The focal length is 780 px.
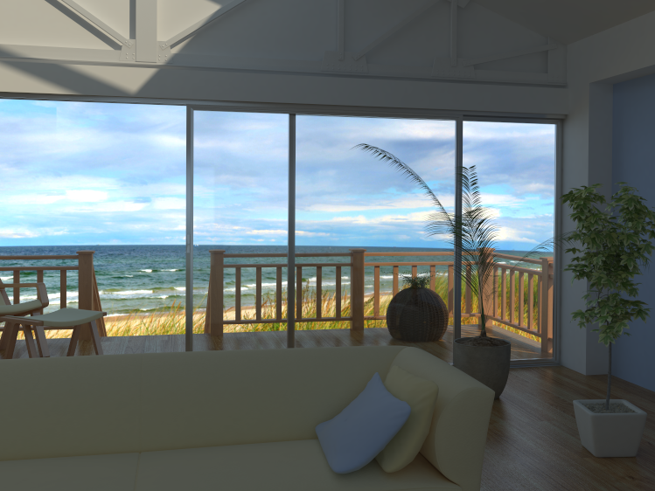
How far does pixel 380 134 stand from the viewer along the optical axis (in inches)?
227

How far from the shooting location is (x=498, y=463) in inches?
151

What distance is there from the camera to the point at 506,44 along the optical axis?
595 centimetres

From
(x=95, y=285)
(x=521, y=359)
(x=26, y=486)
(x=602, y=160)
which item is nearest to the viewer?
(x=26, y=486)

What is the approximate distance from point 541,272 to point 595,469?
2579 millimetres

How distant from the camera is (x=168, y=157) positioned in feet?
39.1

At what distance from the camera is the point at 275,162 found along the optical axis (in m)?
5.62

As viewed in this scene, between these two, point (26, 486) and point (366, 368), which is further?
point (366, 368)

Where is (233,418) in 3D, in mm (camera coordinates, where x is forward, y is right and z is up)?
(3134, -369, -688)

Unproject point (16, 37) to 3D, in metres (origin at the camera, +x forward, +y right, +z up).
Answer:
(5.27, -2.08, 1.40)

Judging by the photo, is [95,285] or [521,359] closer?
[521,359]

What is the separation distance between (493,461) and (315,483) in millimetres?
1549

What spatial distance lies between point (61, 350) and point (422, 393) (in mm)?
4900

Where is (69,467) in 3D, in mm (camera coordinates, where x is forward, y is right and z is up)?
(2790, -896, -774)

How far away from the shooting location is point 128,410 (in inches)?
121

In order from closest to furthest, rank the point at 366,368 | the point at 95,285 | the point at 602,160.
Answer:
the point at 366,368, the point at 602,160, the point at 95,285

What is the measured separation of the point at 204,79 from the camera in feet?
17.8

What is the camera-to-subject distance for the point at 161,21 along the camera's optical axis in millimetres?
5438

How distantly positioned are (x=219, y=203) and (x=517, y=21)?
2.69m

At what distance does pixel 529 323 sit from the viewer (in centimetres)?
614

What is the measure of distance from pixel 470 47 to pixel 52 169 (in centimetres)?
758

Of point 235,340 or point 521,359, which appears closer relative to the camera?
point 235,340

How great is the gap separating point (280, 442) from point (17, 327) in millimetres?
3476
